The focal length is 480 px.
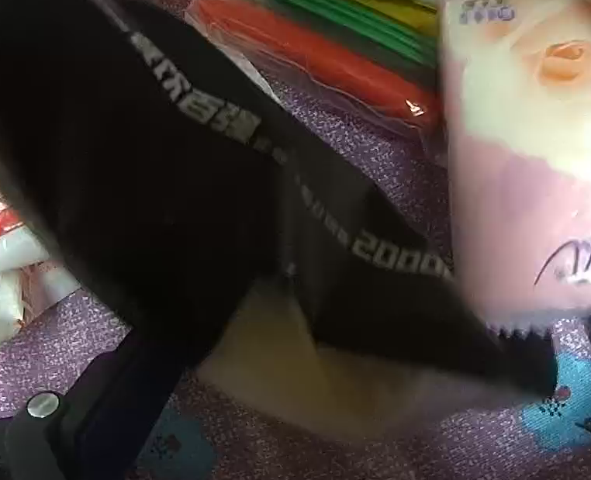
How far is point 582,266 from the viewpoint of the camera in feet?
0.25

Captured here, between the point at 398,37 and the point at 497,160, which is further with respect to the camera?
the point at 398,37

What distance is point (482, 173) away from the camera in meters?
0.09

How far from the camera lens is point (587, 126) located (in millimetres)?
76

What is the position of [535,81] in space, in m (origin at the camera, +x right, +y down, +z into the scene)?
(0.047, -0.031, 0.082)

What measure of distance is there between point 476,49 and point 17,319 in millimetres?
130

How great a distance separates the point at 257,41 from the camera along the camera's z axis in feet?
0.41

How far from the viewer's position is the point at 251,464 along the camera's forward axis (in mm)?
106

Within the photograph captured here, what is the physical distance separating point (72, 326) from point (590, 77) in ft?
0.48

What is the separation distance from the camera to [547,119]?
0.262 ft

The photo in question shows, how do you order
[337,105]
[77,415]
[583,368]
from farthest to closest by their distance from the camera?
[337,105]
[583,368]
[77,415]

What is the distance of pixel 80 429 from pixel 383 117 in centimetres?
9.9

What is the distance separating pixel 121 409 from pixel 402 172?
93 millimetres

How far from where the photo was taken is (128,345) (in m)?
0.09

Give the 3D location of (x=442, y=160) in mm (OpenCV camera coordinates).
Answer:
(38, -20, 119)

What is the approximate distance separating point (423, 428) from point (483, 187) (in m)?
0.06

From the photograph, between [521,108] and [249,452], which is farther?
[249,452]

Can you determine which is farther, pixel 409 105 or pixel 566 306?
pixel 409 105

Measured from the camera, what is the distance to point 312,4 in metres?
0.12

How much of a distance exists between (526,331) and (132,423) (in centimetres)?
7.9

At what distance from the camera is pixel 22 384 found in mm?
123

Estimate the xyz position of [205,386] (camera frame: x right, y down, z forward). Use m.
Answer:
(-0.023, 0.037, 0.116)

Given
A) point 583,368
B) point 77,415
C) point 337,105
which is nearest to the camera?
point 77,415
